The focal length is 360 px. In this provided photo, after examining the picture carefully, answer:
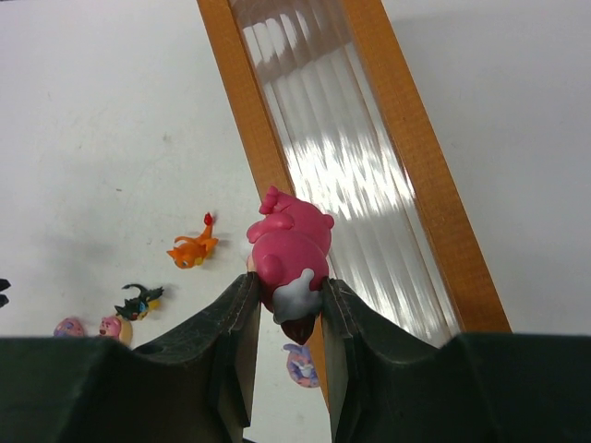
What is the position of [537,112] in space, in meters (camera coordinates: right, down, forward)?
(0.286, -0.127, 0.422)

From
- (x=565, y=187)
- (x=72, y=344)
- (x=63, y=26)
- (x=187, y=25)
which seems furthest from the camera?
(x=63, y=26)

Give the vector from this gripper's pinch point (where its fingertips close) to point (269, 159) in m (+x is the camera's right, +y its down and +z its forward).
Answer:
(-0.012, -0.056, 0.071)

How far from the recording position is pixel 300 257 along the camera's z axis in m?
0.140

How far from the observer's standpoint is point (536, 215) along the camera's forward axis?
422 mm

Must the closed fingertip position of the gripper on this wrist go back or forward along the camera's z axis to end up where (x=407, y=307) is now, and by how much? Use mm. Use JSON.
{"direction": "forward", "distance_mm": 47}

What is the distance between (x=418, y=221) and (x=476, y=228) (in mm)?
289

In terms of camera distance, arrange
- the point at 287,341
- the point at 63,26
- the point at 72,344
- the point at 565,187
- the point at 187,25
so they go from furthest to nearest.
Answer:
the point at 63,26, the point at 187,25, the point at 287,341, the point at 565,187, the point at 72,344

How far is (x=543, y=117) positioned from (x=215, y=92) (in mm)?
448

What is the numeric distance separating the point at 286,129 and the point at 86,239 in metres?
0.577

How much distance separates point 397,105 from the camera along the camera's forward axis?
197 mm

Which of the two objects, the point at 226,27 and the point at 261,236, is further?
the point at 226,27

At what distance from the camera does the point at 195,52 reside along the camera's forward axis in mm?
586

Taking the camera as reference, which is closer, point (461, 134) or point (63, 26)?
point (461, 134)

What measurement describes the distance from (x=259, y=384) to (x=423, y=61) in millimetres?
503

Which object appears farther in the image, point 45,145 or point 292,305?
point 45,145

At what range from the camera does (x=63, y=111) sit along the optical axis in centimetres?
68.2

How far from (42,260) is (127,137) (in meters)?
0.304

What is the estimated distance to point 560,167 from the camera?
414 millimetres

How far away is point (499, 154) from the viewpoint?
43.4 cm

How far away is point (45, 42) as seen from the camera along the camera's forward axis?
0.703 m

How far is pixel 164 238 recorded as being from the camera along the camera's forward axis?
1.959ft

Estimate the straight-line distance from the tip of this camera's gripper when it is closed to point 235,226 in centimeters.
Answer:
41.4

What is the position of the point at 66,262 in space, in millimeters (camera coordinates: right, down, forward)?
(-422, 79, 670)

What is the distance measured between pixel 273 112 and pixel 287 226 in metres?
0.099

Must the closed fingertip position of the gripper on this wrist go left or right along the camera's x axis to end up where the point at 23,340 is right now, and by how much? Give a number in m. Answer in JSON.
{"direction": "left", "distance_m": 0.022}

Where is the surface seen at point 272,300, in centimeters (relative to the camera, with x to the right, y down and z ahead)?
(-0.8, 3.0, 13.6)
